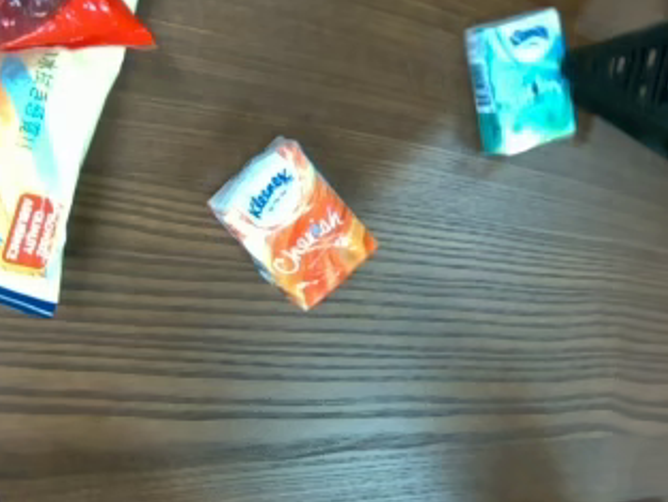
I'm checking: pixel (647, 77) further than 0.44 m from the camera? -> No.
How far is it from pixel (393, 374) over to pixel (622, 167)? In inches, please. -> Around 8.4 in.
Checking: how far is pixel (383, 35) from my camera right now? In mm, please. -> Around 365 mm.
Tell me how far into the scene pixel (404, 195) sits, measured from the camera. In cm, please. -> Around 39.3 cm.
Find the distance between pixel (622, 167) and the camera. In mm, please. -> Around 466 mm.
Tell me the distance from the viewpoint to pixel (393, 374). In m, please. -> Around 0.416 m.
